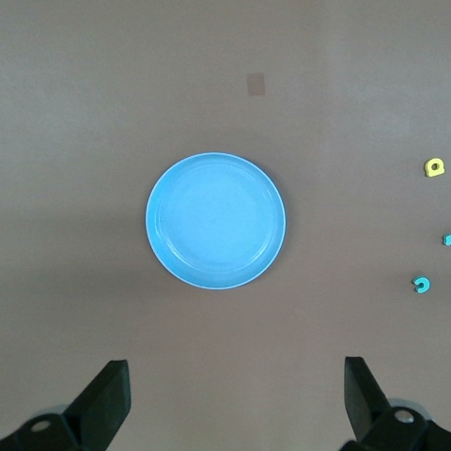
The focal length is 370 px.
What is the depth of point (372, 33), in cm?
49.7
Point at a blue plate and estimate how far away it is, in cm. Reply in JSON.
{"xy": [216, 220], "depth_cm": 53.7}
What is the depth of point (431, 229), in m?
0.56
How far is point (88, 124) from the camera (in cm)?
50.8
